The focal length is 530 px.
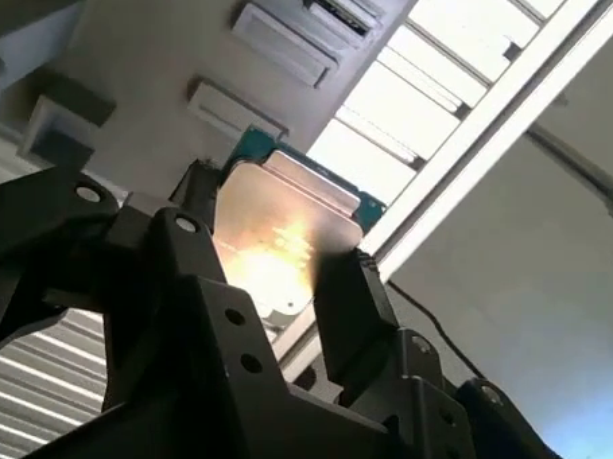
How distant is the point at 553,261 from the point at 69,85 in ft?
4.611

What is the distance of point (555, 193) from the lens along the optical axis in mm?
1339

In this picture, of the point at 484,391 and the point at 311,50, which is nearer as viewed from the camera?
the point at 484,391

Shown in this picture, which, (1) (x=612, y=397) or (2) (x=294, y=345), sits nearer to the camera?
(2) (x=294, y=345)

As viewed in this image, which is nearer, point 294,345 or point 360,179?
point 360,179

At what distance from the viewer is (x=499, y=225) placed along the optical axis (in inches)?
54.07

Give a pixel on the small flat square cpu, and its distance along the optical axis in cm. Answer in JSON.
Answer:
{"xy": [282, 240], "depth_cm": 14.2}

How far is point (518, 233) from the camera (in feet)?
4.562

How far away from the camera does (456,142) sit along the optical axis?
0.336m

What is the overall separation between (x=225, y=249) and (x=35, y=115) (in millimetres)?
171

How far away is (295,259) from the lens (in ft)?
0.480

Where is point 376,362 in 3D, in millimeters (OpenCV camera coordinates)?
(15, 29, 118)

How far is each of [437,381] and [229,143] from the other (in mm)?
233

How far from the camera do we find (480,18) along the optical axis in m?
0.301

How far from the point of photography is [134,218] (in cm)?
11.1

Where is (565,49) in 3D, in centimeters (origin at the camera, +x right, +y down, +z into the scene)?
(14.4, -10.1, 31.3)

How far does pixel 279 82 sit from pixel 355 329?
202 millimetres

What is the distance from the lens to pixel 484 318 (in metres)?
1.532
